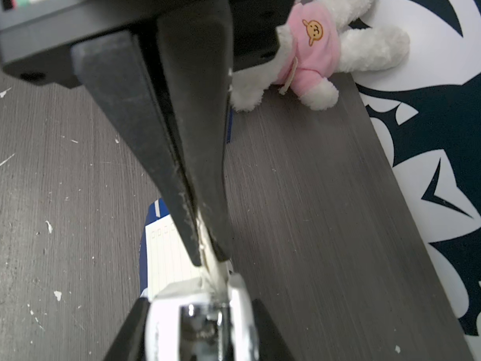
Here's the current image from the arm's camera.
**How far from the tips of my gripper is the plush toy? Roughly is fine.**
0.43m

